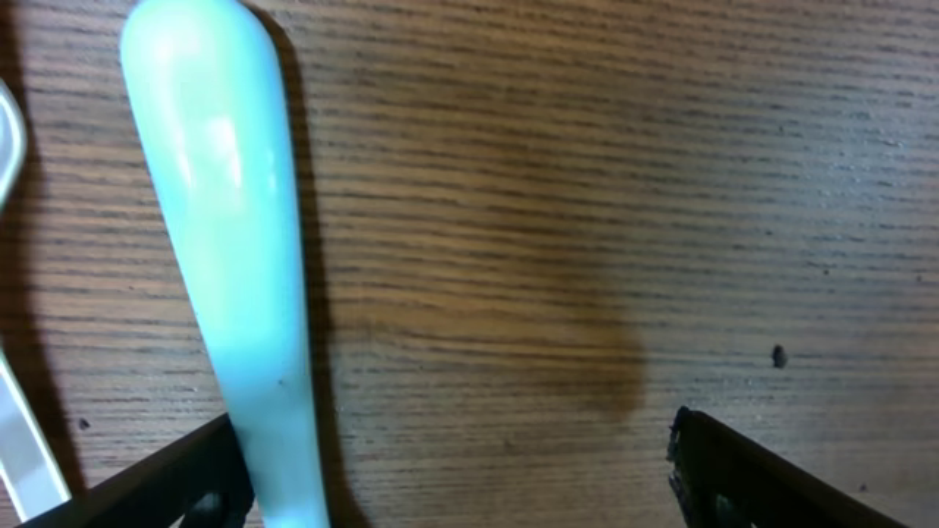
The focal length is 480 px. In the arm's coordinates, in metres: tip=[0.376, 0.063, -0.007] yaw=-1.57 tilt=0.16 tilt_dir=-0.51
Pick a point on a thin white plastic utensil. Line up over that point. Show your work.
Thin white plastic utensil: at (31, 474)
Where the gripper would land: (463, 415)
Gap right in the image ≈ -0.088 m
Gap up in the image ≈ -0.010 m
Image right, in the arm's axes = (cos(yaw), sin(yaw)) = (cos(-1.57), sin(-1.57)) = (0.001, -1.000)
Image up, in the arm's axes = (-sin(yaw), cos(yaw)) = (1.000, 0.001)
Move = gap right × image right + gap up × image up = -0.088 × (0.001, -1.000) + (-0.010) × (1.000, 0.001) = (-0.010, 0.088) m
Target = tip + move = (0.376, 0.063) + (-0.010, 0.088) = (0.366, 0.151) m
Length of the move = √((-0.010)² + 0.088²) = 0.089 m
Lined up to begin with (within 0.02 m)? 0.089 ≥ 0.02, so no
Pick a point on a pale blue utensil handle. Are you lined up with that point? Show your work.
Pale blue utensil handle: at (197, 49)
Where the gripper would land: (463, 415)
Gap right in the image ≈ -0.037 m
Gap up in the image ≈ 0.069 m
Image right, in the arm's axes = (cos(yaw), sin(yaw)) = (cos(-1.57), sin(-1.57)) = (0.001, -1.000)
Image up, in the arm's axes = (-sin(yaw), cos(yaw)) = (1.000, 0.001)
Move = gap right × image right + gap up × image up = -0.037 × (0.001, -1.000) + 0.069 × (1.000, 0.001) = (0.069, 0.037) m
Target = tip + move = (0.376, 0.063) + (0.069, 0.037) = (0.445, 0.100) m
Length of the move = √(0.069² + 0.037²) = 0.078 m
Lined up (within 0.02 m)? 0.078 ≥ 0.02, so no
